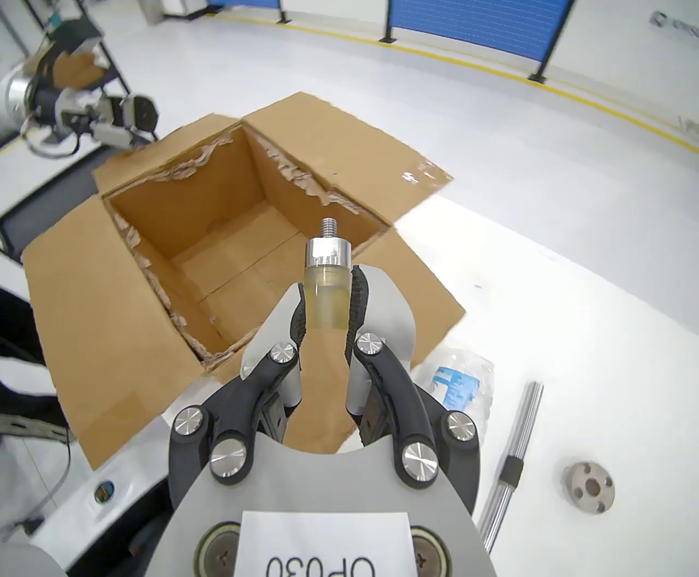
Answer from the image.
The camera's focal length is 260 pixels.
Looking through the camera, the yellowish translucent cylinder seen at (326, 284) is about 11.9 centimetres away.
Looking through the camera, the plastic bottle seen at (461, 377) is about 30.4 centimetres away.
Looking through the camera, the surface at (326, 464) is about 6.0 centimetres away.
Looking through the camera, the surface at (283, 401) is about 8.4 centimetres away.
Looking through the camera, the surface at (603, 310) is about 38.6 centimetres away.
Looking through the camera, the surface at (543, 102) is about 182.2 centimetres away.
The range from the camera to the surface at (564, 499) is 27.8 centimetres.
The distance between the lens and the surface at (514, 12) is 180.5 centimetres.
